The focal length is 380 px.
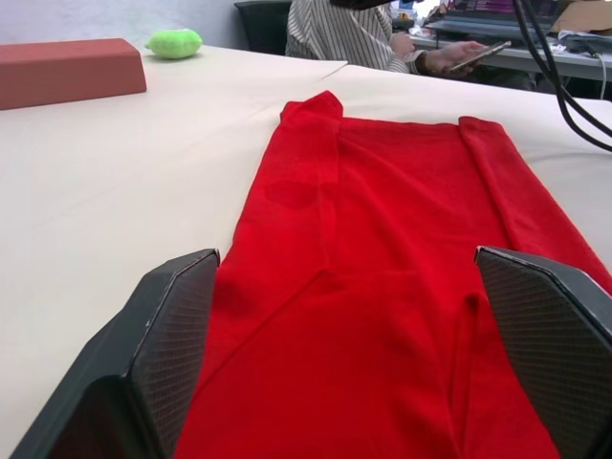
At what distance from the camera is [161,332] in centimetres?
6.4

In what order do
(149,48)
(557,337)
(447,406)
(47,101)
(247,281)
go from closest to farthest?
1. (557,337)
2. (447,406)
3. (247,281)
4. (47,101)
5. (149,48)

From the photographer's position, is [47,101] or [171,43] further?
[171,43]

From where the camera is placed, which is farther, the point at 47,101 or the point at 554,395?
the point at 47,101

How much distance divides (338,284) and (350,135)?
21.7 centimetres

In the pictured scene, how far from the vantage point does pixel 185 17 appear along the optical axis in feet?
2.410

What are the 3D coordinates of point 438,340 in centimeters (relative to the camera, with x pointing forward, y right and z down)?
(17.4, 6.1, 5.2)

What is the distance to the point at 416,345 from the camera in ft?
0.559

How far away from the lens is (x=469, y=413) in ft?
0.483

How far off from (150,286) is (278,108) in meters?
0.434

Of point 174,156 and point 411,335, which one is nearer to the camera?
point 411,335

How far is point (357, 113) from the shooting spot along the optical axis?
464 mm

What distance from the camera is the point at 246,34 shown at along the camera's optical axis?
870mm

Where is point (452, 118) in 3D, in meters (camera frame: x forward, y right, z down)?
(0.453, 0.177, -0.133)

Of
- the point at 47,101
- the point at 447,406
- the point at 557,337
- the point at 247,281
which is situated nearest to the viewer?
the point at 557,337

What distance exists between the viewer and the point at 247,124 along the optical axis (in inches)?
16.81

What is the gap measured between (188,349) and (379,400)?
0.105 metres

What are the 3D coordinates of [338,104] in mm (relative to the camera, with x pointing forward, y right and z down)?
(435, 37, -143)

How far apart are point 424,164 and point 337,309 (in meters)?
0.195

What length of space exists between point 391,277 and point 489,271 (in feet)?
0.376

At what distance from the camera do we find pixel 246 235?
241mm

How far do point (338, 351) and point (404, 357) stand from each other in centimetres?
2.9

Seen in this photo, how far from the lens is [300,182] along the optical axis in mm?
294
